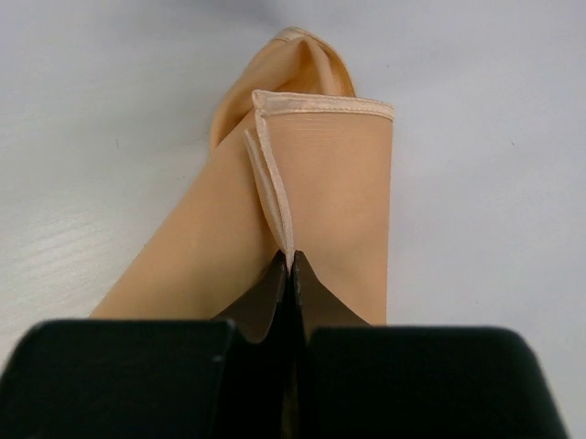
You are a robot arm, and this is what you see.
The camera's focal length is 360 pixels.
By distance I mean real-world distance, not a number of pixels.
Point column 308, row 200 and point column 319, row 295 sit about 59 mm from each other.
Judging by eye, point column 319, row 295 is 99 mm from the camera.
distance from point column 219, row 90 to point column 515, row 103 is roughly 211 mm
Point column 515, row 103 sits 255 mm from the camera.
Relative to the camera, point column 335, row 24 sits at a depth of 227 mm.
